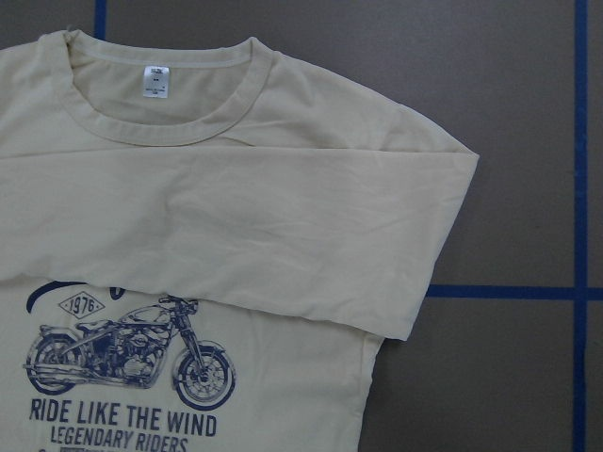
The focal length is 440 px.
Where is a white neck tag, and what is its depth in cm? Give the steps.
Location: (155, 80)
Opposite edges: (155, 97), (156, 66)
Size in the image = sqrt((156 - 155)^2 + (97 - 66)^2) = 31 px
True size: about 2.6 cm
Distance = focal length * true size / size in the image = 440 * 2.6 / 31 = 36.9 cm
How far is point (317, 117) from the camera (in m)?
0.35
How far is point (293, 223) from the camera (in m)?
0.35
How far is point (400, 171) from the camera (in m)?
0.34
